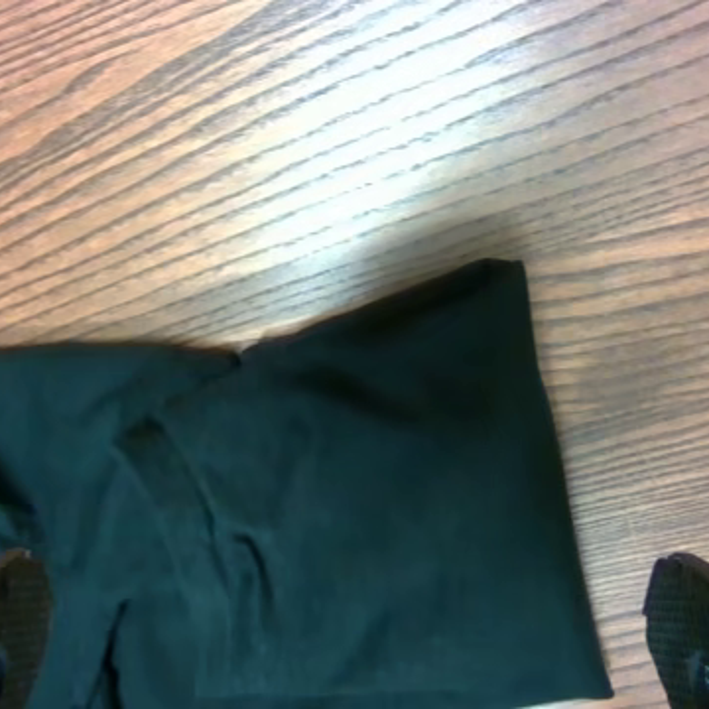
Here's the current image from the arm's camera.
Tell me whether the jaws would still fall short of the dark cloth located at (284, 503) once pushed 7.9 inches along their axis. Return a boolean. False
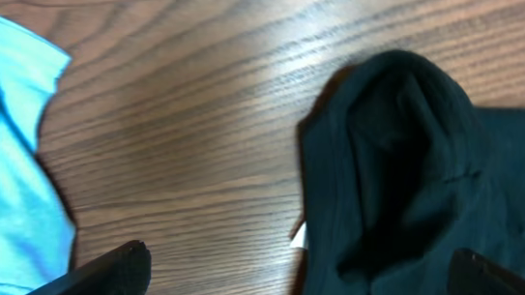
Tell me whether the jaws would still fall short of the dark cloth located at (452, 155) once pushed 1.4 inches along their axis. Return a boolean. True
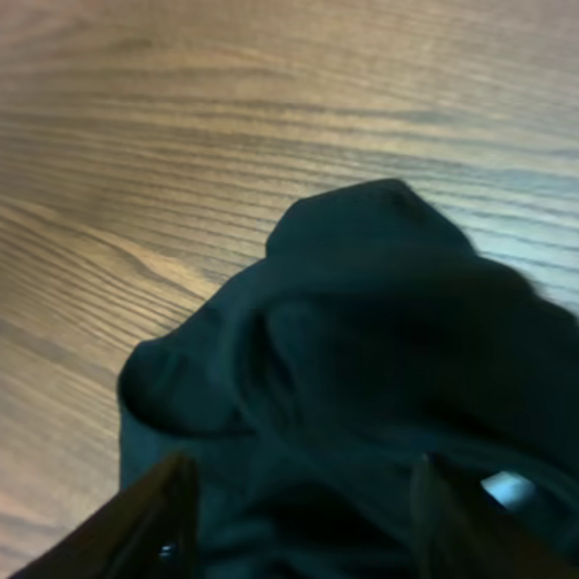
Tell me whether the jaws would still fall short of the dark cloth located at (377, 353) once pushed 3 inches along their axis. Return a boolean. True
